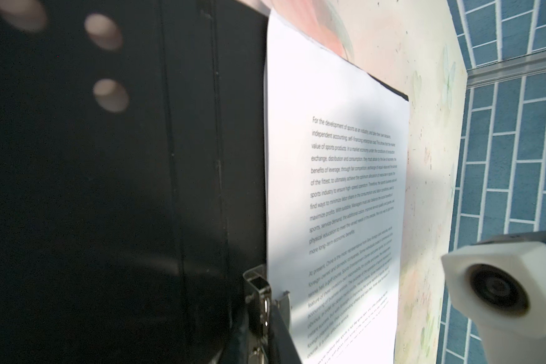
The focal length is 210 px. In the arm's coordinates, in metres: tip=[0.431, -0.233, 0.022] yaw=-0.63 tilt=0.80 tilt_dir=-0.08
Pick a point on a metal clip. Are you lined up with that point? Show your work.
Metal clip: pixel (257, 294)
Going straight down, the gripper lands at: (246, 307)
Gap right in the image: about -0.006 m (as if seen from straight overhead; perspective puts the point's pixel right of the landing spot)
Gap up in the image: about 0.013 m
Image right, in the arm's axes = (cos(yaw), sin(yaw)) = (cos(-0.63), sin(-0.63)) = (0.808, -0.589)
Image up, in the arm's axes = (-sin(yaw), cos(yaw)) = (0.589, 0.808)
Move = gap right * image right + gap up * image up = -0.006 * (0.808, -0.589) + 0.013 * (0.589, 0.808) = (0.003, 0.014) m
Goal = tip + move = (0.431, -0.233) + (0.003, 0.014) = (0.434, -0.219) m
Length of the move = sqrt(0.003^2 + 0.014^2) = 0.014 m
Lined up (within 0.02 m)? 0.014 < 0.02, so yes
